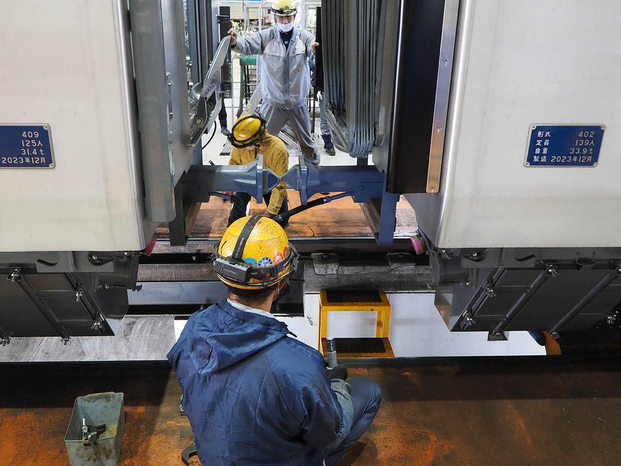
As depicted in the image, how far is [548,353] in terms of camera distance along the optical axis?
2.72 metres

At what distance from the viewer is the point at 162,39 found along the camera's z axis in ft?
4.77

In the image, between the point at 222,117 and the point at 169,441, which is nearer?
the point at 169,441

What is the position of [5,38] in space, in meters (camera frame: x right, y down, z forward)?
(-0.88, -0.56, 1.37)

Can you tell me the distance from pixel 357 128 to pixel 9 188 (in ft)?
4.47

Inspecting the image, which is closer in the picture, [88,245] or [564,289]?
[88,245]

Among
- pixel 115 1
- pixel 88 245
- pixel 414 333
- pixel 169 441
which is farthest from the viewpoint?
pixel 414 333

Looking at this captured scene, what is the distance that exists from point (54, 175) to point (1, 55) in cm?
38

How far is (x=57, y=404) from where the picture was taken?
2.26 m

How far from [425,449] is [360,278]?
1.05 m

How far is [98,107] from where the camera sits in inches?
57.4

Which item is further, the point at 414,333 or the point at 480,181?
the point at 414,333

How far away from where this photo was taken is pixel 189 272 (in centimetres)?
303

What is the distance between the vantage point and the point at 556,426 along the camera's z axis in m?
2.25

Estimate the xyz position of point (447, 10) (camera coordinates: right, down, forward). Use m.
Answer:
(0.41, -0.67, 1.48)

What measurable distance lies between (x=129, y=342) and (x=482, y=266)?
3624mm

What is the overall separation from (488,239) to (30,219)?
5.06ft

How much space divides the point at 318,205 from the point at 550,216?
182 centimetres

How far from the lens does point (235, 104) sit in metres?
9.40

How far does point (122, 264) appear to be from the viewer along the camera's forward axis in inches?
77.3

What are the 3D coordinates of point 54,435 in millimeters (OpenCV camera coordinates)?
(-1072, 840, 2124)

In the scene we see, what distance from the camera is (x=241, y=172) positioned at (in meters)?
2.47

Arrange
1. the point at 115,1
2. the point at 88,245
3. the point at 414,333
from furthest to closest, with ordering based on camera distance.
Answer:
the point at 414,333
the point at 88,245
the point at 115,1
